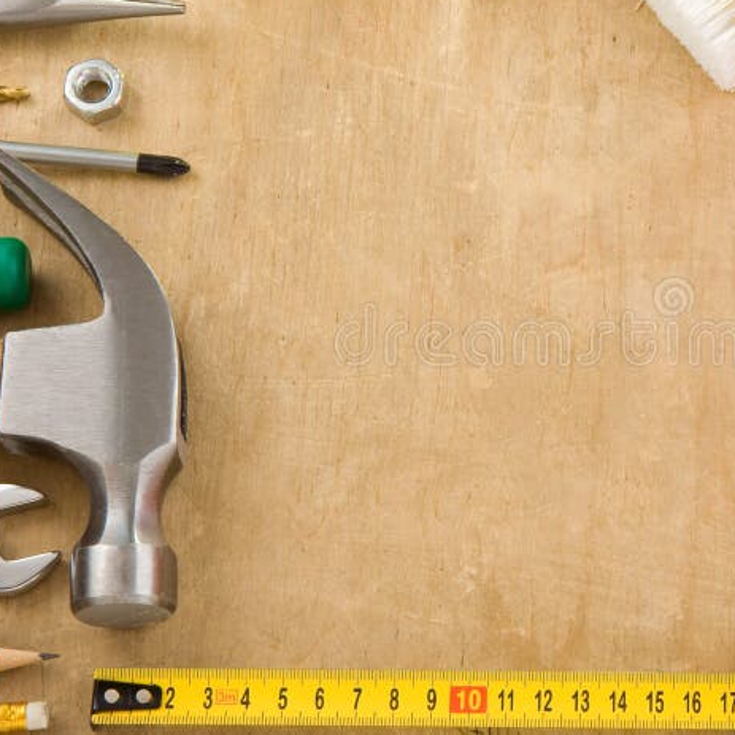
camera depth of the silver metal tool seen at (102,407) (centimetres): 47.6
